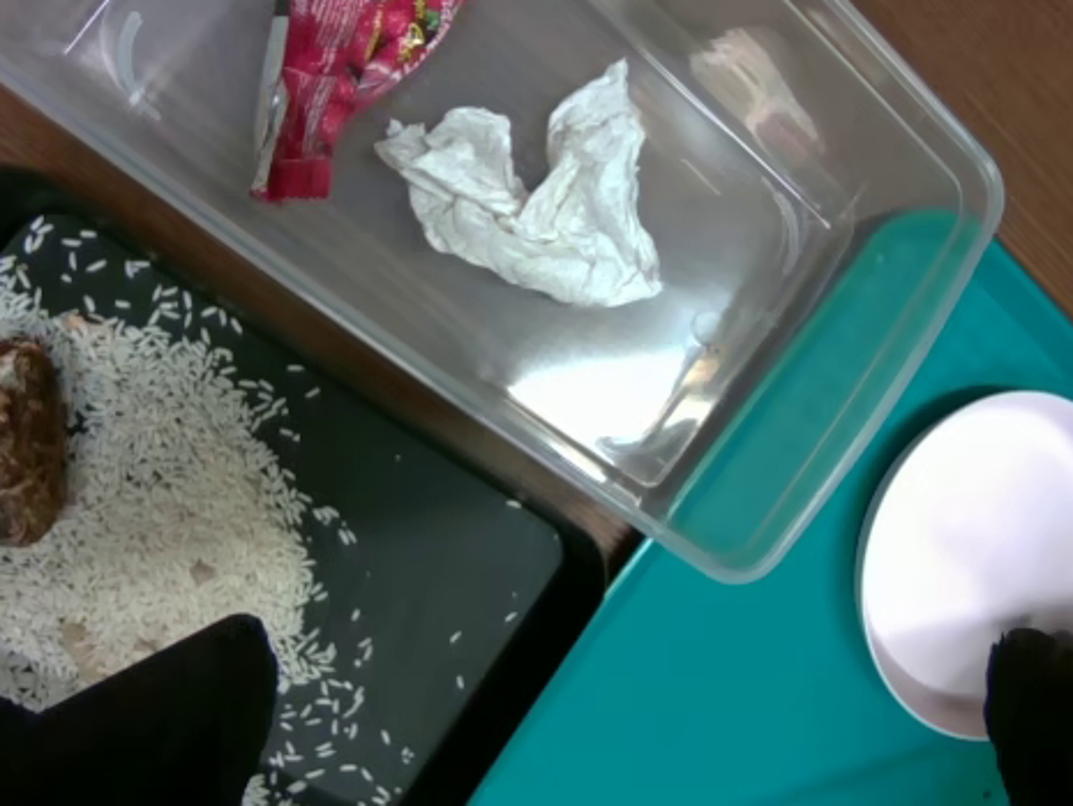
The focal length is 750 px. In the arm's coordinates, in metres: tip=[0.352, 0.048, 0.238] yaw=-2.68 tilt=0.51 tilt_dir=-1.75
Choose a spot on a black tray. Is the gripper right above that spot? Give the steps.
Black tray: pixel (460, 562)
Going straight down, the gripper lands at: (457, 439)
Error right in the image ≈ 0.001 m
Error up in the image ≈ -0.054 m
Image right, in the arm's axes = (cos(yaw), sin(yaw)) = (cos(-2.68), sin(-2.68)) = (-0.895, -0.445)
Image up, in the arm's axes = (-sin(yaw), cos(yaw)) = (0.445, -0.895)
Move = error right * image right + error up * image up = 0.001 * (-0.895, -0.445) + (-0.054) * (0.445, -0.895) = (-0.025, 0.048) m
Goal = tip + move = (0.352, 0.048) + (-0.025, 0.048) = (0.327, 0.096) m
Length of the move = sqrt((-0.025)^2 + 0.048^2) = 0.054 m
Lined up (within 0.02 m)? 0.054 >= 0.02, so no
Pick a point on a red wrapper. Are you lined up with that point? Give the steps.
Red wrapper: pixel (363, 24)
Going straight down, the gripper lands at: (457, 439)
Error right in the image ≈ -0.036 m
Error up in the image ≈ 0.160 m
Image right, in the arm's axes = (cos(yaw), sin(yaw)) = (cos(-2.68), sin(-2.68)) = (-0.895, -0.445)
Image up, in the arm's axes = (-sin(yaw), cos(yaw)) = (0.445, -0.895)
Move = error right * image right + error up * image up = -0.036 * (-0.895, -0.445) + 0.160 * (0.445, -0.895) = (0.103, -0.127) m
Goal = tip + move = (0.352, 0.048) + (0.103, -0.127) = (0.455, -0.079) m
Length of the move = sqrt(0.103^2 + (-0.127)^2) = 0.164 m
Lined up (within 0.02 m)? 0.164 >= 0.02, so no
